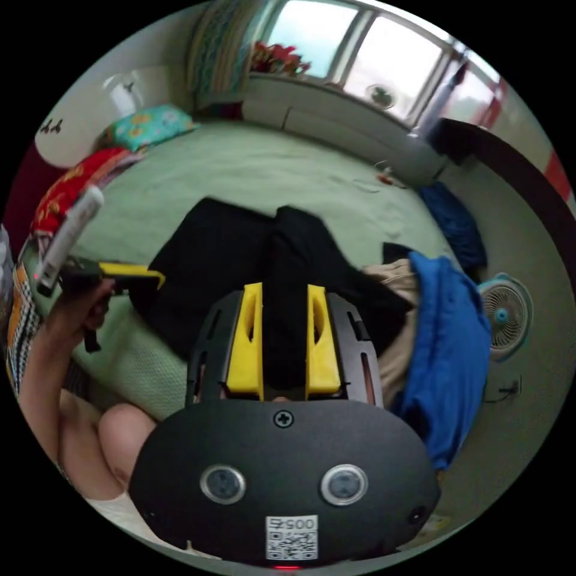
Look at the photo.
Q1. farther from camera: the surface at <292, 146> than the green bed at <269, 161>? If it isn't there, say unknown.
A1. Yes

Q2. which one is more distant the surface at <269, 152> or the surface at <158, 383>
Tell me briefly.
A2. The surface at <269, 152> sits farther back.

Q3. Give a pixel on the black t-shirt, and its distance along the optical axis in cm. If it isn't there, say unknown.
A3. <240, 251>, 34.2 cm

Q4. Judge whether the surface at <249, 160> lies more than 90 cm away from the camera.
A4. No

